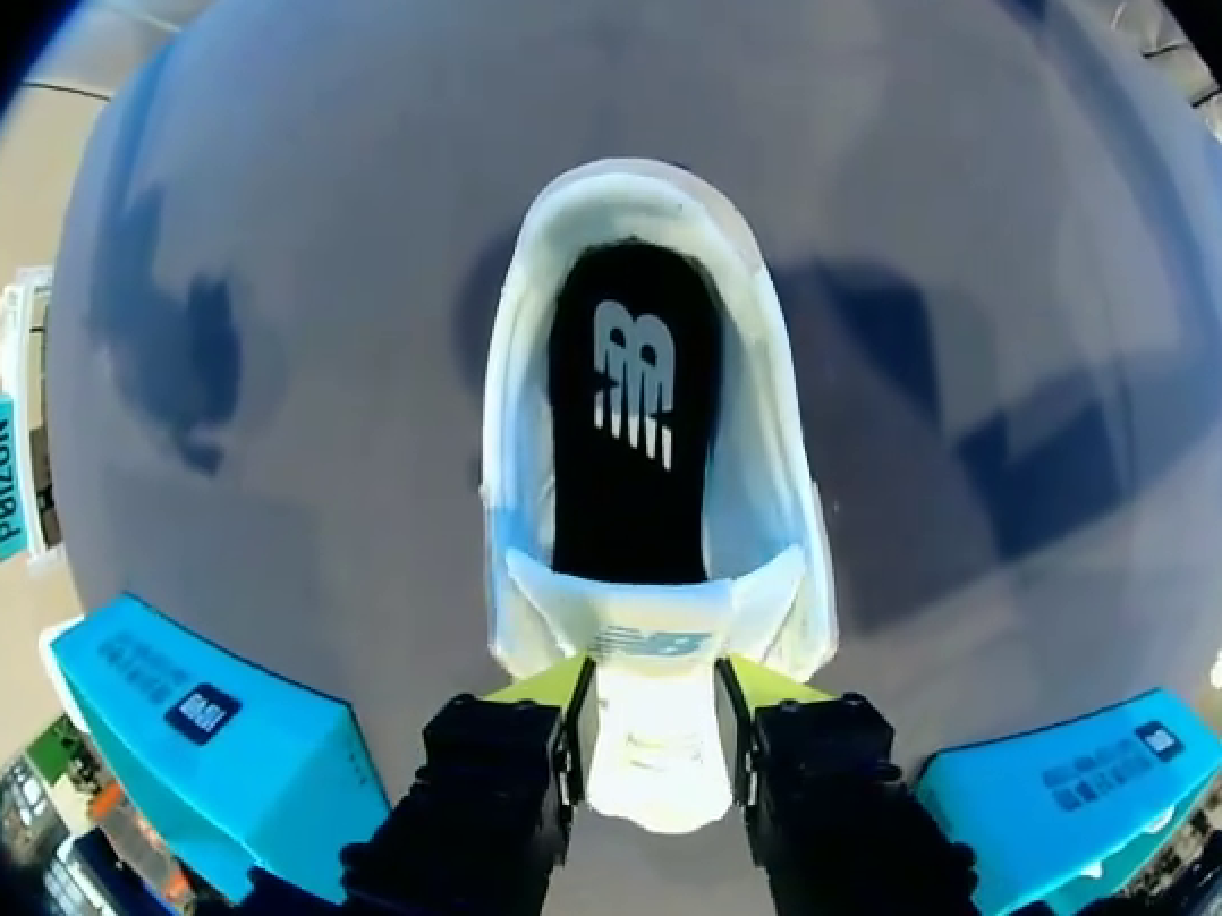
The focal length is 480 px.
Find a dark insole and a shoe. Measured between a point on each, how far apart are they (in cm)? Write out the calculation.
Dark insole: pixel (635, 320), depth: about 15.8 cm
Shoe: pixel (651, 506), depth: about 17.8 cm
Offset across the image: about 6.5 cm
Depth offset = 17.8 - 15.8 = 2.0 cm
Total distance = sqrt(offset across the image^2 + depth offset^2) = sqrt(6.5^2 + 2.0^2) = 6.8 cm
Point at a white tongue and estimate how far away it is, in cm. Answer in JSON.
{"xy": [681, 792], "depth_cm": 16.9}
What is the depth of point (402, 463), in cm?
21.5
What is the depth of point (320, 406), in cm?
20.9
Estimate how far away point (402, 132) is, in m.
0.176
